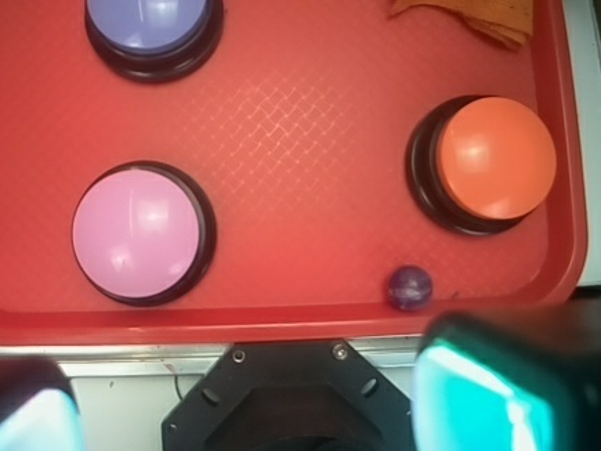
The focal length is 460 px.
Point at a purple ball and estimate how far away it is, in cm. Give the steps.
Pixel: (409, 288)
Edge pixels: (386, 289), (433, 289)
Apparent size = 433 - 386 = 47 px
Actual size ≈ 2.6 cm
Distance from the camera = focal length · actual size / apparent size = 460 · 2.6 / 47 = 25.4 cm
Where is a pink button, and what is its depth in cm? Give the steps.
Pixel: (137, 234)
Edge pixels: (90, 188), (180, 278)
Apparent size = √((180 - 90)² + (278 - 188)²) = 127 px
Actual size ≈ 6.5 cm
Distance from the camera = focal length · actual size / apparent size = 460 · 6.5 / 127 = 23.5 cm
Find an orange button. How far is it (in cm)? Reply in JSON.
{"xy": [496, 161], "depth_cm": 24.6}
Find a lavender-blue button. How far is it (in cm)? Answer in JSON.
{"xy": [152, 4], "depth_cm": 24.9}
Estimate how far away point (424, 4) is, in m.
0.288
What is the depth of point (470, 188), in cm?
24.5
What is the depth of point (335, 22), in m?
0.287
